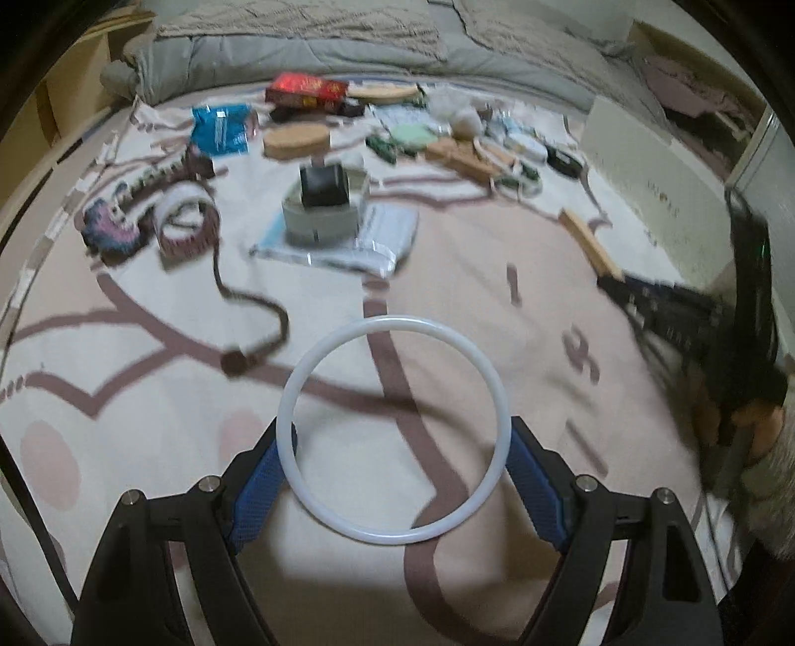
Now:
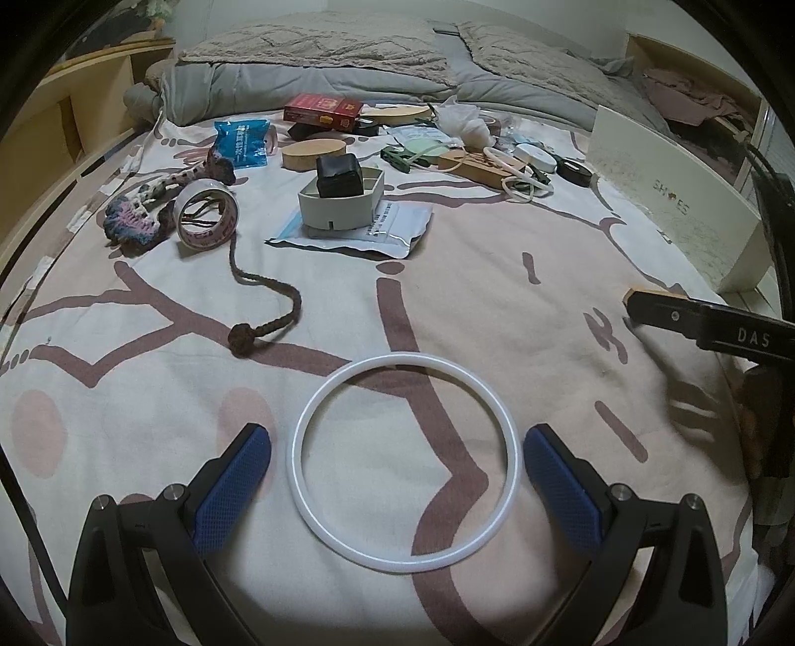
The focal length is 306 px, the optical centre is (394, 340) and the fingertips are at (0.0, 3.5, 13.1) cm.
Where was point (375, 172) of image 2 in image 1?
[361, 175]
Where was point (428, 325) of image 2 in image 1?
[414, 352]
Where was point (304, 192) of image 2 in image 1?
[288, 201]
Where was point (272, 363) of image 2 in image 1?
[266, 385]
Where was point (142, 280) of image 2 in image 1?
[128, 297]
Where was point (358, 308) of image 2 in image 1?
[345, 329]
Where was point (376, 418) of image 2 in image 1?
[367, 438]
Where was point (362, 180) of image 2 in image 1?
[348, 192]
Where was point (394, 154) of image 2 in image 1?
[380, 144]
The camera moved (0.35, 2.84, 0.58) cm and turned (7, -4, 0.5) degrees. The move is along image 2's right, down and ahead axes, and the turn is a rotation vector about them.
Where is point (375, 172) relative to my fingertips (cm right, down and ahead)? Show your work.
Same point in image 1: (361, 175)
Lens distortion: large, but it has little effect on this depth
Corrected for the turn = (361, 175) rotated by (-7, 4, -0.5) degrees = (383, 221)
Shift in y = 221 − 172 = 49 px
Pixels from centre = 221 − 340 = -119 px
Depth = (focal length × move down − pixels from centre × move ahead) ÷ shift = (306 × 2.84 − (-119) × 0.58) ÷ 49 = (869.04 − (-69.02)) ÷ 49 = 938.06 ÷ 49 = 19.1 cm
Right of the camera ≈ -1.3 cm
Down from the camera ≈ -11.8 cm
Offset = (right, down, depth) − fingertips = (-1.3, -11.8, 19.1) − (0.0, 3.5, 13.1) = (-1.3, -15.3, 6.0) cm
If I closed now, would that point be between the fingertips? no
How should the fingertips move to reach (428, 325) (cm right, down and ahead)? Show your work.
Same point in image 1: (414, 352)
Lens distortion: small
Corrected for the turn = (414, 352) rotated by (-7, 4, -0.5) degrees = (436, 390)
Shift in y = 390 − 325 = 65 px
Pixels from centre = 390 − 340 = 50 px
Depth = (focal length × move down − pixels from centre × move ahead) ÷ shift = (306 × 2.84 − 50 × 0.58) ÷ 65 = (869.04 − 29) ÷ 65 = 840.04 ÷ 65 = 12.9 cm
Right of the camera = (x − centre x) × depth ÷ focal length = (428 − 394) × 12.9 ÷ 306 = 1.4 cm
Down from the camera = (y − centre y) × depth ÷ focal length = (325 − 340) × 12.9 ÷ 306 = -0.6 cm
Offset = (right, down, depth) − fingertips = (1.4, -0.6, 12.9) − (0.0, 3.5, 13.1) = (1.4, -4.1, -0.2) cm
If I closed now, would that point be between the fingertips? no
